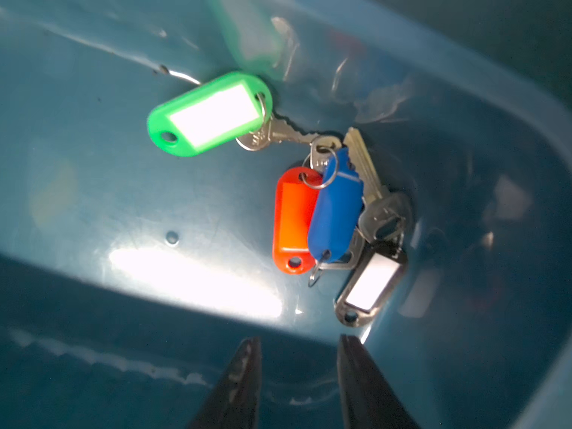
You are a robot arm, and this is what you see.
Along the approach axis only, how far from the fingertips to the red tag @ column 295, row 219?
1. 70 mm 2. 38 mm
2.
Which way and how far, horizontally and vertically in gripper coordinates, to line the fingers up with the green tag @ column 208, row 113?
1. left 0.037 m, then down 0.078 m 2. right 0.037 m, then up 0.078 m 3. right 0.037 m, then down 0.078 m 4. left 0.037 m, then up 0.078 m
4.
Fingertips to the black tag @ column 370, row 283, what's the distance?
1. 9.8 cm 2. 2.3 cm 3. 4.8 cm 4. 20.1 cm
3.
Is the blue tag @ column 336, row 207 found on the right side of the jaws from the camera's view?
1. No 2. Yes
2.
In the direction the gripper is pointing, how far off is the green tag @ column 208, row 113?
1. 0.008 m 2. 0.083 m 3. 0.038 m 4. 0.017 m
3.
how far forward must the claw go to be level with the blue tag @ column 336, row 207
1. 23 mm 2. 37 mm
2.
